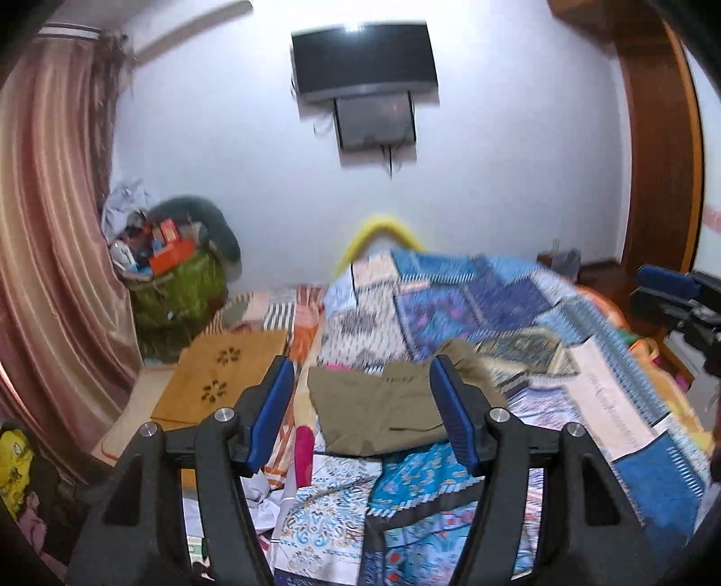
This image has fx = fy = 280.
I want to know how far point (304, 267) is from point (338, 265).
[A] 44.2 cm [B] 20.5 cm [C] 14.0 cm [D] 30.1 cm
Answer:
[B] 20.5 cm
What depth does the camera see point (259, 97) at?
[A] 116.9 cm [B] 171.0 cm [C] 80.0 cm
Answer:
[A] 116.9 cm
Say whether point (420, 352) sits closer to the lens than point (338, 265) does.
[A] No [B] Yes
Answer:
[B] Yes
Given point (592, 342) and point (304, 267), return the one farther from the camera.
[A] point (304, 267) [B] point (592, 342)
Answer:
[A] point (304, 267)
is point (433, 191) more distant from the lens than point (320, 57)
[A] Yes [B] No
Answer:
[A] Yes
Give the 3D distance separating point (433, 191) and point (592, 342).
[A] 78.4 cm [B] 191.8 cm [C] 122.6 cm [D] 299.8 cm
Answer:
[C] 122.6 cm
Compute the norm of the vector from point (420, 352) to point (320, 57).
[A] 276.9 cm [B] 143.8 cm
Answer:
[B] 143.8 cm
